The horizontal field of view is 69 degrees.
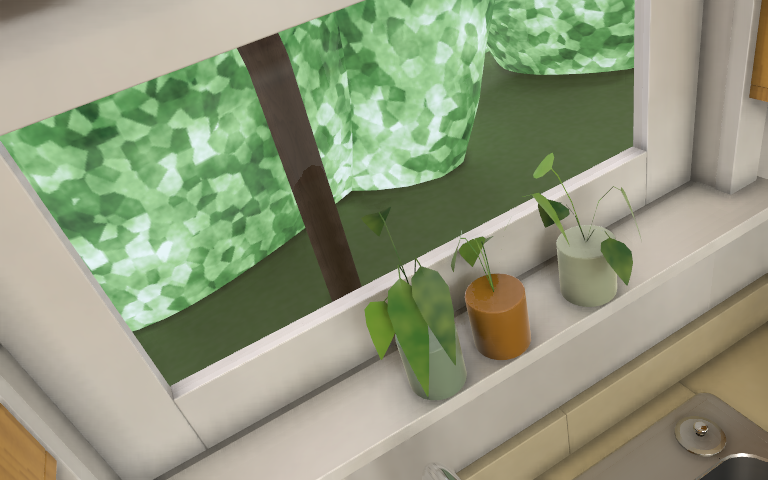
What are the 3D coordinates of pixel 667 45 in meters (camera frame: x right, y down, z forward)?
(0.347, -0.238, 0.687)

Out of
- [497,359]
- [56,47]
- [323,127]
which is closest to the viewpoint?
[56,47]

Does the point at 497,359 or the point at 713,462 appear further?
the point at 713,462

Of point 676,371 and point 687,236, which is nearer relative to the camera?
point 687,236

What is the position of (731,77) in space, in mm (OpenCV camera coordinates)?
(430, -201, 694)

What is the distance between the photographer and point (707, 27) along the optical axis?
2.279 feet

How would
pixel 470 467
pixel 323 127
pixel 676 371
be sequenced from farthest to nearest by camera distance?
pixel 323 127 → pixel 676 371 → pixel 470 467

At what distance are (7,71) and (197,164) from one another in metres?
2.39

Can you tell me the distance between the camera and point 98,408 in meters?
0.55

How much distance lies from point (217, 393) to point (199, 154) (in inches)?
89.04

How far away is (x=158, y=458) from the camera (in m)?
0.61

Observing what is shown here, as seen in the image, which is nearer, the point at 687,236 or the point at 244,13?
the point at 244,13

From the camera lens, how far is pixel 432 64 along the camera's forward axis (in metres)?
3.21

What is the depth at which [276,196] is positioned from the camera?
10.386ft

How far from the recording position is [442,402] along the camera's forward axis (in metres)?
0.61

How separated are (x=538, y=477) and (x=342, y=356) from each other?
40.9cm

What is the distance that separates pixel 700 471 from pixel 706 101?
20.44 inches

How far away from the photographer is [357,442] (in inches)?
23.30

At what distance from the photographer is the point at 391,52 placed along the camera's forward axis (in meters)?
3.18

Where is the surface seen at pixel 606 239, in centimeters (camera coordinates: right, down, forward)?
(23.0, -0.1, 58.1)

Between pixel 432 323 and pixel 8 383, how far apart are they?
35.9 cm

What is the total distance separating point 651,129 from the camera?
73.9 cm

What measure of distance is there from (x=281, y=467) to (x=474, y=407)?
0.27m
